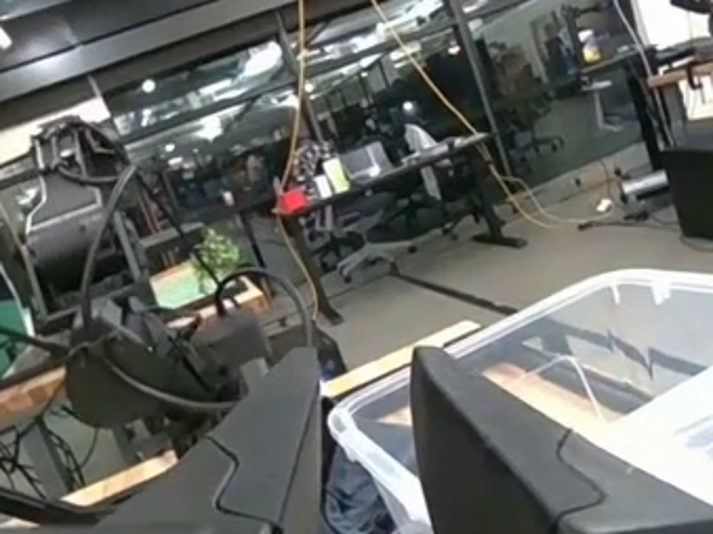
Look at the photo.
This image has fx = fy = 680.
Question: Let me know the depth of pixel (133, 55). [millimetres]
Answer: 4502 mm

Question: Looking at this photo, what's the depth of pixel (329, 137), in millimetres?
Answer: 4868 mm

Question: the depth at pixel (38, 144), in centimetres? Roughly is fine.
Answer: 61 cm

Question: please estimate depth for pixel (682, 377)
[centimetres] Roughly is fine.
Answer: 49 cm

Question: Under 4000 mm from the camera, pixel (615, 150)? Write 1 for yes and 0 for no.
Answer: 0

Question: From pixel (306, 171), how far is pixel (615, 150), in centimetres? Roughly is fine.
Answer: 238 cm

